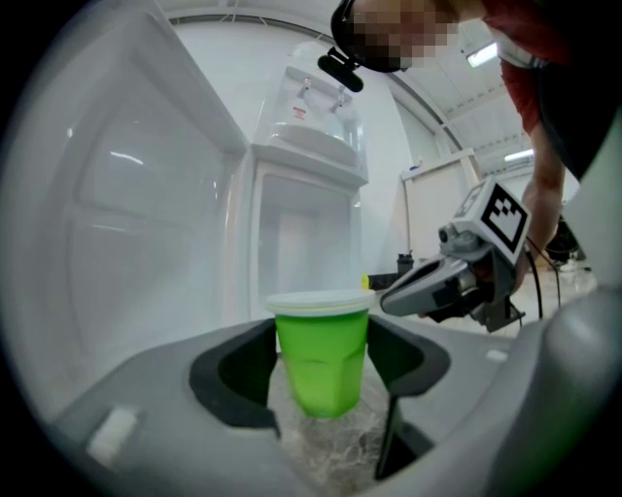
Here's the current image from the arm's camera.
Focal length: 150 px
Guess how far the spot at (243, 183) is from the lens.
Around 8.3 inches
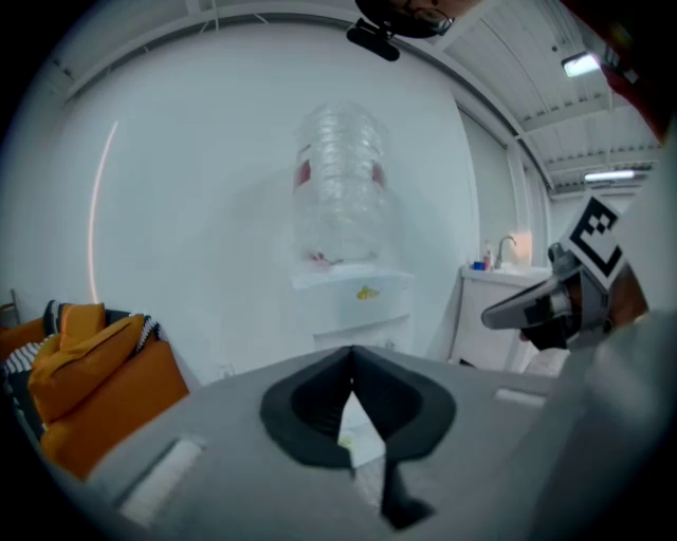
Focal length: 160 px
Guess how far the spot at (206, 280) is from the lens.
Around 19.1 inches
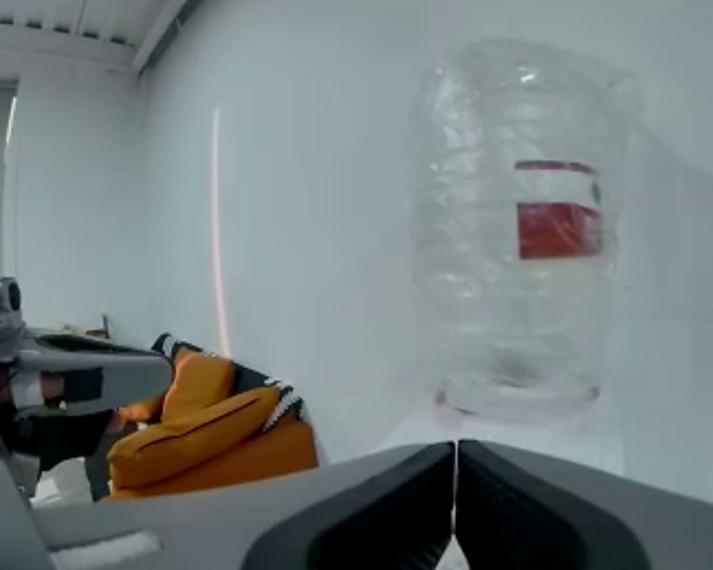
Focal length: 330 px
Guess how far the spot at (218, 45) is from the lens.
Around 58.1 inches
